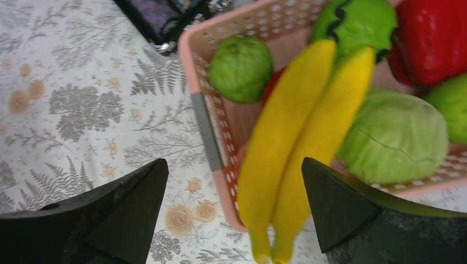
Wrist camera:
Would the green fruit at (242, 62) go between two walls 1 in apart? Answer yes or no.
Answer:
no
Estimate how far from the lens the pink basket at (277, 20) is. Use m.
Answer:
That's 0.257 m.
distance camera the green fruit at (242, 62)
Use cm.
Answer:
23.4 cm from the camera.
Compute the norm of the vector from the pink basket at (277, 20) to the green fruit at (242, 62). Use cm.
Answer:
About 7.0 cm, straight-line.
